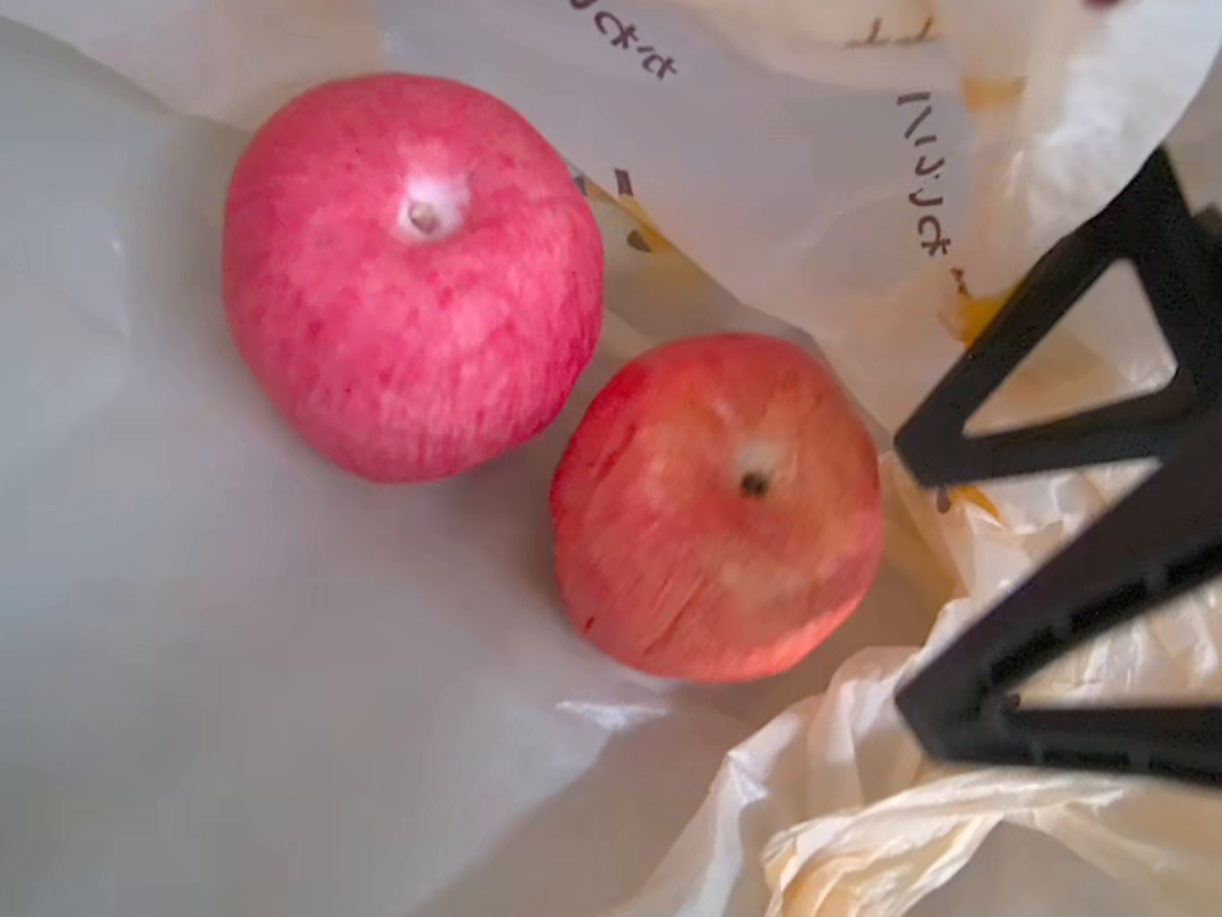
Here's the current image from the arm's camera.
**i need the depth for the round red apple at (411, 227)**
16.6 centimeters

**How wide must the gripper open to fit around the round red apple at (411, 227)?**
6.9 centimeters

